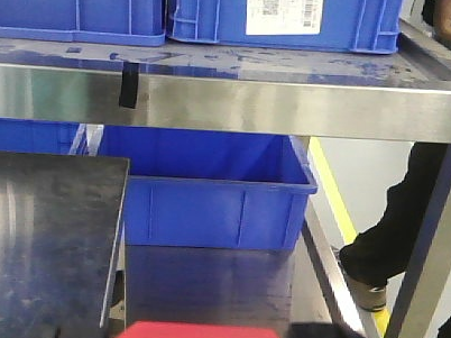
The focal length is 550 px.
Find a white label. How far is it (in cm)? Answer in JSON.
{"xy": [286, 3], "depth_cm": 72.1}
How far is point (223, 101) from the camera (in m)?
0.579
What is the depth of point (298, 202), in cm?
115.7
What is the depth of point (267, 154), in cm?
140.4
